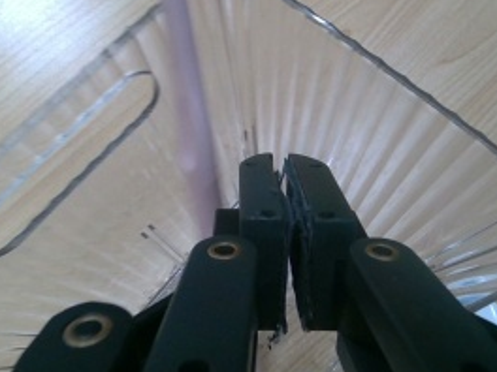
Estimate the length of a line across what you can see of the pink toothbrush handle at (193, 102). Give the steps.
Real size ≈ 1.5 cm
Edge pixels: (174, 104), (204, 101)
Size in pixels = √((204 − 174)² + (104 − 101)²) = 30 px
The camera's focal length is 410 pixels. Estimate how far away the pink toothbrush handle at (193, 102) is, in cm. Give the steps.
Depth = focal length × real size ÷ size in pixels = 410 × 1.5 ÷ 30 = 20.5 cm
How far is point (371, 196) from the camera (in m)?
0.189
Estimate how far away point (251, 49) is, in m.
0.221
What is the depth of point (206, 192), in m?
0.195
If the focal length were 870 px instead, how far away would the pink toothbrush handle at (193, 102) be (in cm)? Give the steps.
Depth = focal length × real size ÷ size in pixels = 870 × 1.5 ÷ 30 = 43.5 cm
